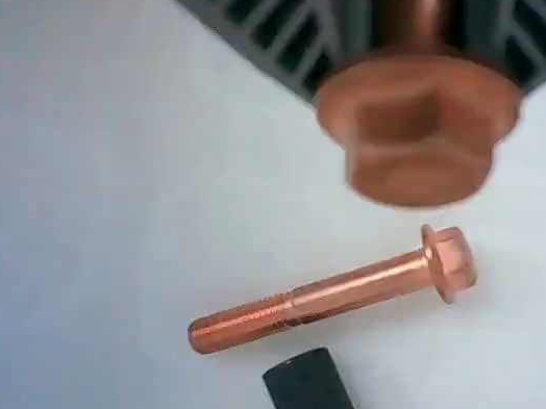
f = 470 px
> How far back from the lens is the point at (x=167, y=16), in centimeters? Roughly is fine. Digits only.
24
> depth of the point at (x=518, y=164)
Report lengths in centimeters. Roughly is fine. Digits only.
26
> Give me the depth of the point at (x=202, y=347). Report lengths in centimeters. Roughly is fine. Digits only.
26
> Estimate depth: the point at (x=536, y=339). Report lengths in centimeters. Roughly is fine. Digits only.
28
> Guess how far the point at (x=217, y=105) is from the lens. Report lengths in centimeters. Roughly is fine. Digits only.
25
